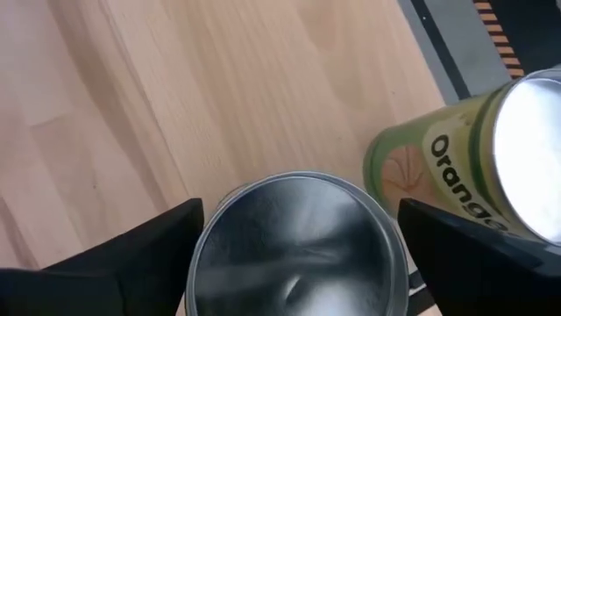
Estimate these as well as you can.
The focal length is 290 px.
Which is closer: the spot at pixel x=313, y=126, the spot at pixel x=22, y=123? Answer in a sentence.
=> Between the spot at pixel x=313, y=126 and the spot at pixel x=22, y=123, the one more in the foreground is the spot at pixel x=313, y=126.
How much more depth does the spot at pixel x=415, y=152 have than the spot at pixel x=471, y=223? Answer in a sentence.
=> From the viewpoint, the spot at pixel x=415, y=152 is farther than the spot at pixel x=471, y=223 by approximately 0.06 m.
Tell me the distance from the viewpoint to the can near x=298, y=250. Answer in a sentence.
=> The depth at the can near x=298, y=250 is 0.09 m.
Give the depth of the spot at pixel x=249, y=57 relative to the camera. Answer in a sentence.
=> The z-distance from the camera to the spot at pixel x=249, y=57 is 0.19 m.
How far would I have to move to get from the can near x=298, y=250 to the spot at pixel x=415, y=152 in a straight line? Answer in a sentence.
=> Between the can near x=298, y=250 and the spot at pixel x=415, y=152, the distance is 0.09 m.
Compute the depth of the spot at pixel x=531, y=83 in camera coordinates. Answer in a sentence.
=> The spot at pixel x=531, y=83 appears at a camera distance of 0.11 m.
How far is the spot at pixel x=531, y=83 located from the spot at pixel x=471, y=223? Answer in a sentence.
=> A straight line from the spot at pixel x=531, y=83 to the spot at pixel x=471, y=223 would be 0.07 m long.
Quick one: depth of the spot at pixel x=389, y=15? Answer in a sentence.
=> The z-distance from the camera to the spot at pixel x=389, y=15 is 0.22 m.
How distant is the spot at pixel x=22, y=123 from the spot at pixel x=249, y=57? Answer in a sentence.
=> A straight line from the spot at pixel x=249, y=57 to the spot at pixel x=22, y=123 would be 0.27 m long.
